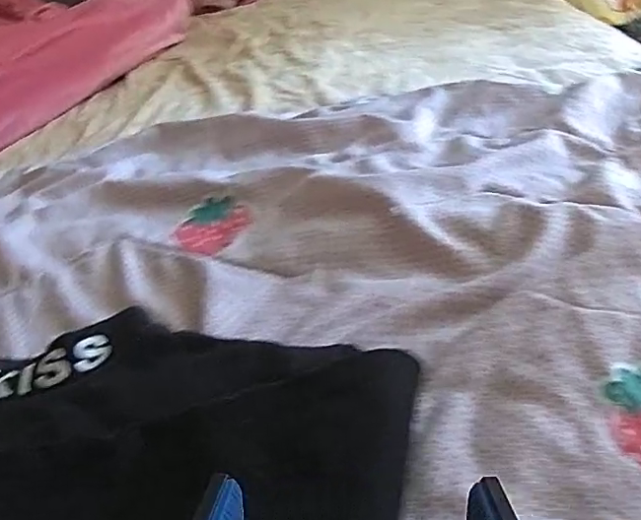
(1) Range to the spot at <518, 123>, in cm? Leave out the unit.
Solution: 46.7
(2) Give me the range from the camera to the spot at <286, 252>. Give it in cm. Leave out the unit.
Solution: 35.3
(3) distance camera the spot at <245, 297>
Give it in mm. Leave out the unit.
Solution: 325
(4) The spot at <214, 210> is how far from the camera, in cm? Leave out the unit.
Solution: 41.7
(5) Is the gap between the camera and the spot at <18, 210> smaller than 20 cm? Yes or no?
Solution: No.
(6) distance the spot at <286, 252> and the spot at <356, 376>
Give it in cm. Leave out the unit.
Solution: 13.0
